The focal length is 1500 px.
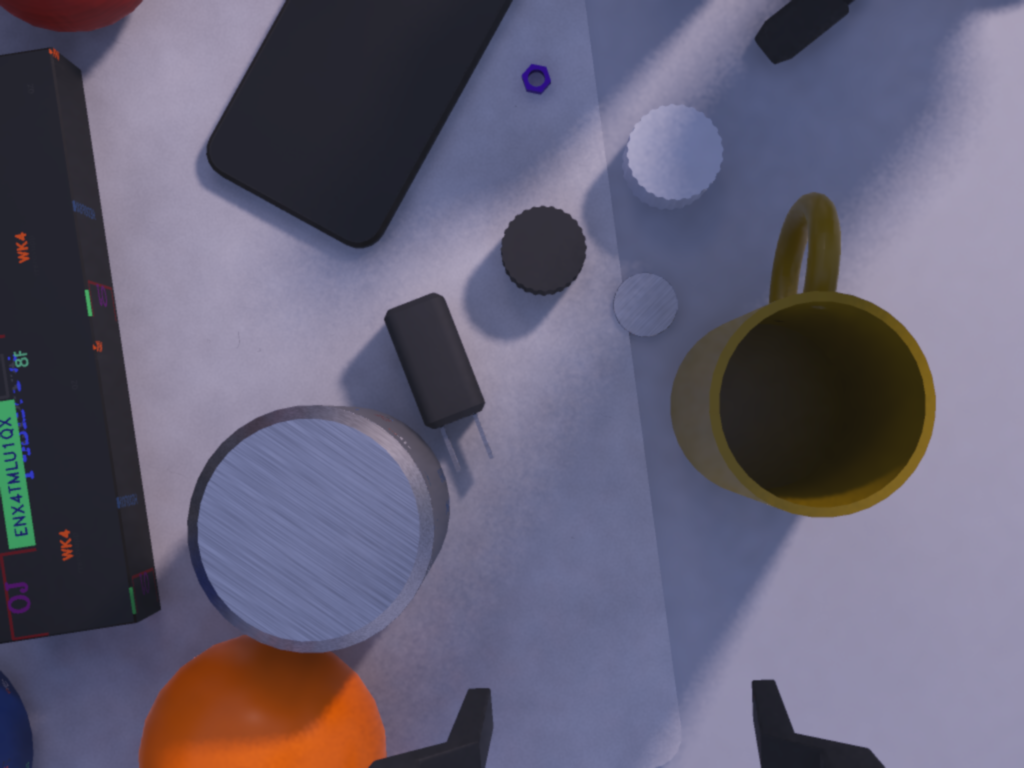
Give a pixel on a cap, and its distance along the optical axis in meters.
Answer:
(672,156), 0.533 meters

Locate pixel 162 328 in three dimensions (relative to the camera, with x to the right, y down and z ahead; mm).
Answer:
(-130, -21, 557)

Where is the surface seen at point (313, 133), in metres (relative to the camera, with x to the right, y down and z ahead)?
(-0.073, -0.092, 0.550)

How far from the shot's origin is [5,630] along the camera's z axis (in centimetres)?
51.9

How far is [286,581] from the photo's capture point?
445 mm

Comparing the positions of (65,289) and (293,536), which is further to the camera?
(65,289)

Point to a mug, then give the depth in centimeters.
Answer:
[807, 387], 55.3 centimeters

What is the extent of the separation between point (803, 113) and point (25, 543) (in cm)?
32.0

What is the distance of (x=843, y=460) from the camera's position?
1.716 feet

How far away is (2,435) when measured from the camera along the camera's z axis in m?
0.520

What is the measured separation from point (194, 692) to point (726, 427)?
0.691ft

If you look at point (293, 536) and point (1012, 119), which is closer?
point (293, 536)

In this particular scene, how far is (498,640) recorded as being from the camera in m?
0.554

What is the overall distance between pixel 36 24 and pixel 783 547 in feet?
1.073

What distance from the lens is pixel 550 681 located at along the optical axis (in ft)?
1.818

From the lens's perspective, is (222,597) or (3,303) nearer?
(222,597)

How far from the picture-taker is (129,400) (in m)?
0.555

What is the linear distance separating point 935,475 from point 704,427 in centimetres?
13.9

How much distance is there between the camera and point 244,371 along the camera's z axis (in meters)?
0.557
